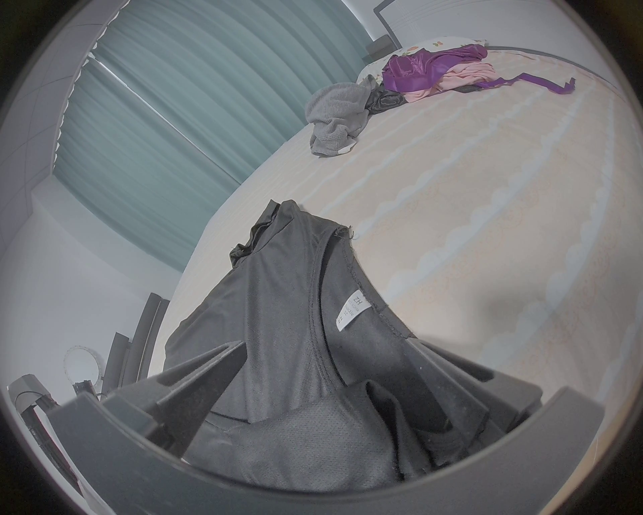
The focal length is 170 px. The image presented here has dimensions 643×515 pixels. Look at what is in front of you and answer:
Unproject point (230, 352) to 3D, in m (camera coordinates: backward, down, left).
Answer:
(-0.074, 0.048, 0.046)

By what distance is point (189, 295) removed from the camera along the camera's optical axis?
19.77 inches

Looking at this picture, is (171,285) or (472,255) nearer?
(472,255)

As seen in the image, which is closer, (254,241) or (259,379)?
(259,379)

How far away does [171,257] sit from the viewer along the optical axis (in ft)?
6.05

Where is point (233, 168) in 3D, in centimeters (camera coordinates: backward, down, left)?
(-133.7, -78.4, 78.4)

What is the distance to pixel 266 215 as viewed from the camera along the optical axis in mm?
328

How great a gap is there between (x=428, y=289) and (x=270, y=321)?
0.524ft

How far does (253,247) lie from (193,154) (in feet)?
5.19

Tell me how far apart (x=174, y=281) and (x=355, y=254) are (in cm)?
264.2

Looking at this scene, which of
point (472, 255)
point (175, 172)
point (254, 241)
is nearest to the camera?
point (472, 255)

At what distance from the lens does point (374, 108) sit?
340mm

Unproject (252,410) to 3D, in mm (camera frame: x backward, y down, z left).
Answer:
(-126, 149, 67)

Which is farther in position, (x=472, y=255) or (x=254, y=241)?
(x=254, y=241)

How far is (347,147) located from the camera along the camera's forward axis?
304 mm

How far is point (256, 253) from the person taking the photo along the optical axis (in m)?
0.29

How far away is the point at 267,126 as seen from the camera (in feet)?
3.79

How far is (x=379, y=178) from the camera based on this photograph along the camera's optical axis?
0.20 metres

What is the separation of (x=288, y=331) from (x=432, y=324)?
0.13m

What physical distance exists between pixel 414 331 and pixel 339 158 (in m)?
0.32

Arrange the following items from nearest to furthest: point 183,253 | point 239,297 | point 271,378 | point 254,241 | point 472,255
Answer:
point 472,255, point 271,378, point 239,297, point 254,241, point 183,253

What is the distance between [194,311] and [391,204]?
466 millimetres

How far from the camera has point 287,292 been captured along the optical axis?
0.19m
